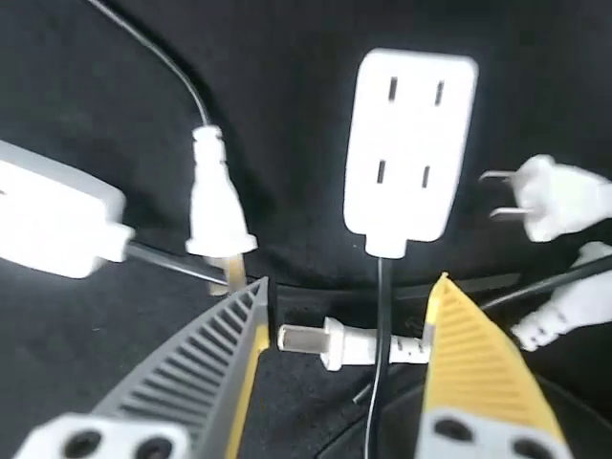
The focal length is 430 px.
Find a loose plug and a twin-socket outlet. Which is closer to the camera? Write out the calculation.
Loose plug: pixel (339, 344), depth: about 14.2 cm
Twin-socket outlet: pixel (408, 143), depth: about 11.7 cm
Compare the depths: 11.7 < 14.2
Closer to the camera: twin-socket outlet
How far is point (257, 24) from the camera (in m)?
0.129
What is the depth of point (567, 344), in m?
0.152
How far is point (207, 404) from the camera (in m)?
0.084
